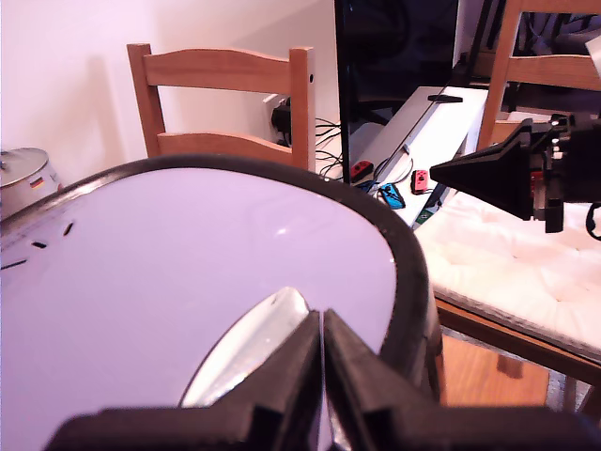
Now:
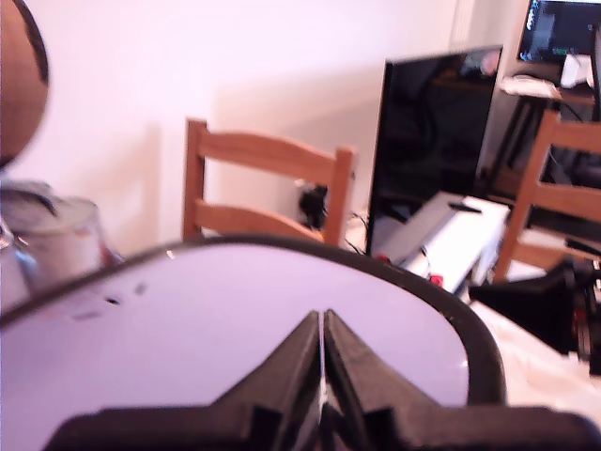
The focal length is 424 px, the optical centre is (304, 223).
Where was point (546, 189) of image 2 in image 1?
[519, 62]
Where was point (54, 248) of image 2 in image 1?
[10, 203]
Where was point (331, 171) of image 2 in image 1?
[287, 77]
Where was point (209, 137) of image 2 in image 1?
[152, 60]
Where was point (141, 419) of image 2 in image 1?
on the gripper
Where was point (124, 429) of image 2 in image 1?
on the gripper
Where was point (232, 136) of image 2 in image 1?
[178, 56]
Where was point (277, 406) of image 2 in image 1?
on the gripper
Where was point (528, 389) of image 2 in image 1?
[513, 265]
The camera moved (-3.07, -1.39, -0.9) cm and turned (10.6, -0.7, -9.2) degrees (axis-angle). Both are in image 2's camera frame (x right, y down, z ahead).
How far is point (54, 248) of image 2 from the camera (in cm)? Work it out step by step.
Match in image 1: (10, 203)
Lens distortion: small
With the camera's turn undone = (10, 203) rotated by (-10.6, 0.7, 9.2) degrees = (19, 235)
Parallax in x = 19 - 54 = -35 px
Pixels from centre = 19 - 304 = -285 px
Depth = (focal length * move right - pixels from centre * move ahead) / parallax = (424 * (-3.07) - (-285) * (-0.9)) / (-35) = (-1301.68 - 256.5) / (-35) = -1558.18 / (-35) = 44.5 cm
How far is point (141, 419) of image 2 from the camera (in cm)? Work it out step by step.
Match in image 1: it moves with the camera, so can't triangulate
Depth ~ 5.7 cm
